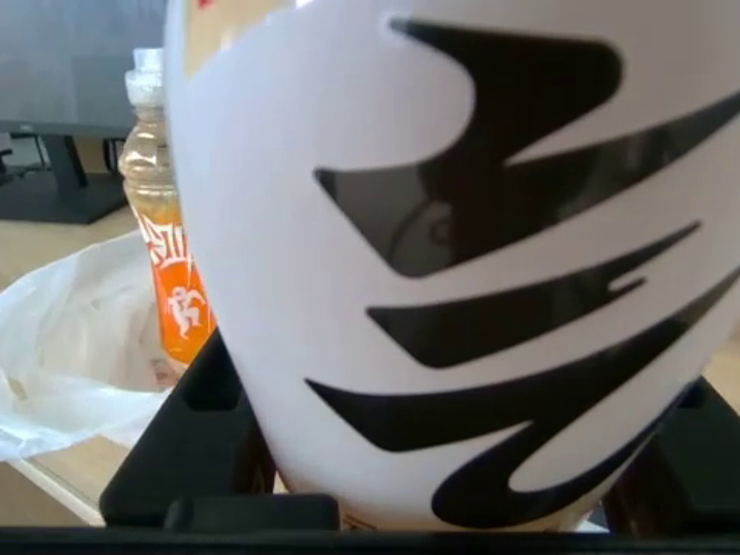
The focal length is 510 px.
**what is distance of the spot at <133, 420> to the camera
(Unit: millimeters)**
roughly 286 mm

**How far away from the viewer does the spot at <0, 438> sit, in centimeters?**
roughly 28.6 cm

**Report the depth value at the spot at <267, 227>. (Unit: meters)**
roughly 0.053 m

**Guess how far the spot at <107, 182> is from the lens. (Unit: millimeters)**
roughly 792 mm

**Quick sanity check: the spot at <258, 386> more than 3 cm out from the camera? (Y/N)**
Y

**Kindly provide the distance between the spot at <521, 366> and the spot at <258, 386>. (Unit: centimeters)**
roughly 3.5 cm

